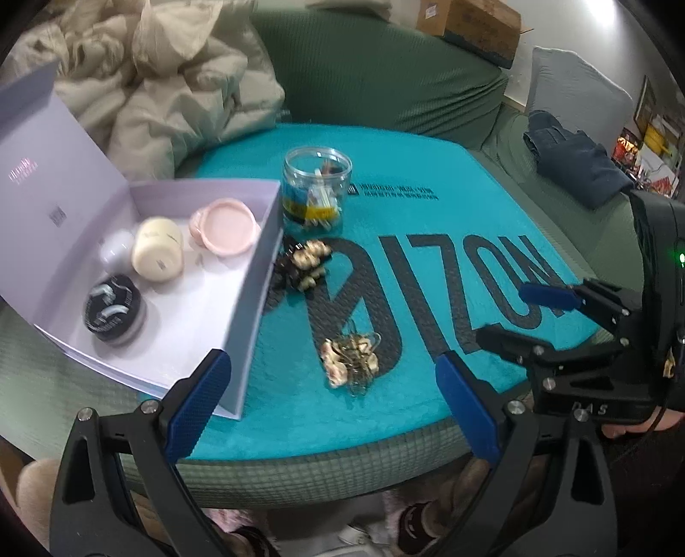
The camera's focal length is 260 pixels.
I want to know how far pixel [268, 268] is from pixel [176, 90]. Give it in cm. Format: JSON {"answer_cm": 37.0}
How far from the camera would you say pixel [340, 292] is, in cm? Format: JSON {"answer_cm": 27.1}
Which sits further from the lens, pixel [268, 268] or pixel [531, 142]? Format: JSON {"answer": "pixel [531, 142]"}
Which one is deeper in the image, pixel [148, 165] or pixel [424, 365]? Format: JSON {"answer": "pixel [148, 165]"}
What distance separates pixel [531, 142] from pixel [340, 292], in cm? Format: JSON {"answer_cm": 72.9}
